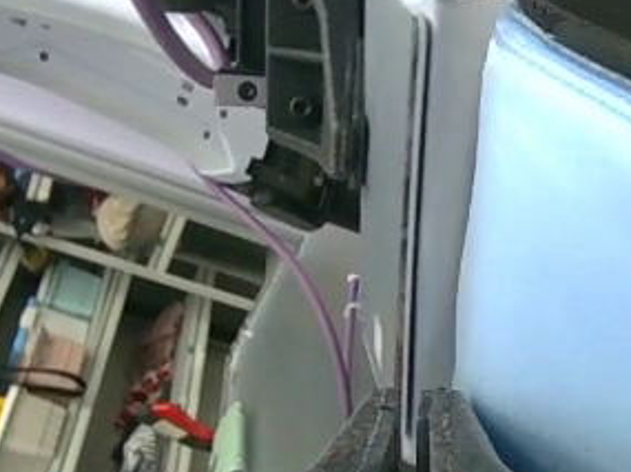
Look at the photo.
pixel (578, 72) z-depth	0.11 m
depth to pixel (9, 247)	2.88 m
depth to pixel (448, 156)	0.14 m
